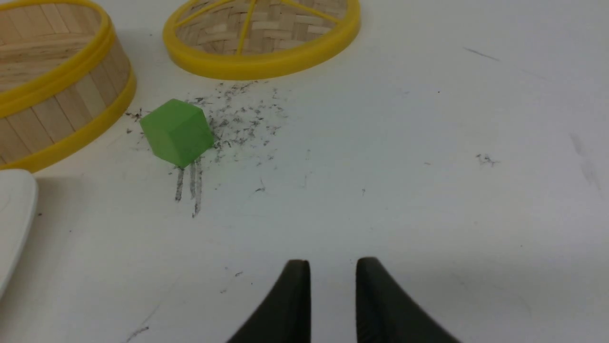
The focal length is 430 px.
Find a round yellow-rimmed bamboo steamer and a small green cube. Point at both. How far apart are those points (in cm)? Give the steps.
Round yellow-rimmed bamboo steamer: at (235, 39), depth: about 43.0 cm
Small green cube: at (178, 134), depth: about 32.0 cm
Offset in the image plane: about 10.8 cm
Depth offset = 43.0 - 32.0 = 11.0 cm
Distance = sqrt(offset in the image plane^2 + depth offset^2) = sqrt(10.8^2 + 11.0^2) = 15.4 cm
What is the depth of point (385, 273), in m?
0.103
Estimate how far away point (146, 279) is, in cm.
26.5
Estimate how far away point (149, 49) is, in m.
0.486
